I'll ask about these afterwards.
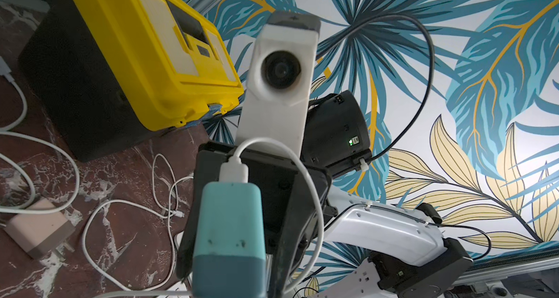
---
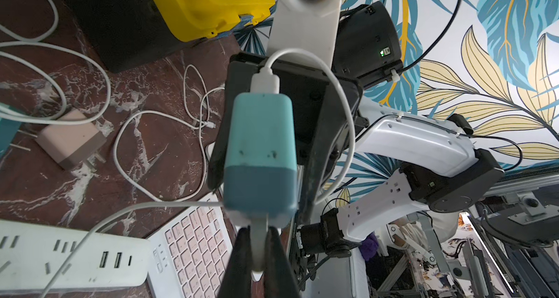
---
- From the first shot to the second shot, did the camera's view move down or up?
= down
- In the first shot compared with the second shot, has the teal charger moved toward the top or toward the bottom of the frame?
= toward the bottom
